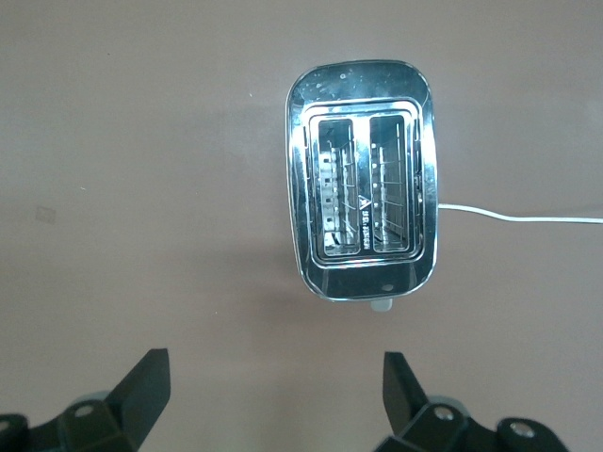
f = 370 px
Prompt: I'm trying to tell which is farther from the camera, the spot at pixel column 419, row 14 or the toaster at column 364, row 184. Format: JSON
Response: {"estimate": "spot at pixel column 419, row 14"}

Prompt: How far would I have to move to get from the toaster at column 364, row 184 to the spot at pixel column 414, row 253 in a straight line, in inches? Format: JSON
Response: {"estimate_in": 3.7}

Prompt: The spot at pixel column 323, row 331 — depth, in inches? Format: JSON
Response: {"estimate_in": 23.2}

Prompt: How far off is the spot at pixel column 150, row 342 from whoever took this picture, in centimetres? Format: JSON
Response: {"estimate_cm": 59.0}

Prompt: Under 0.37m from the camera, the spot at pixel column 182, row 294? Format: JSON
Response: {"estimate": false}

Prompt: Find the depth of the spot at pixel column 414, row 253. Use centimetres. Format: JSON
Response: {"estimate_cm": 39.1}

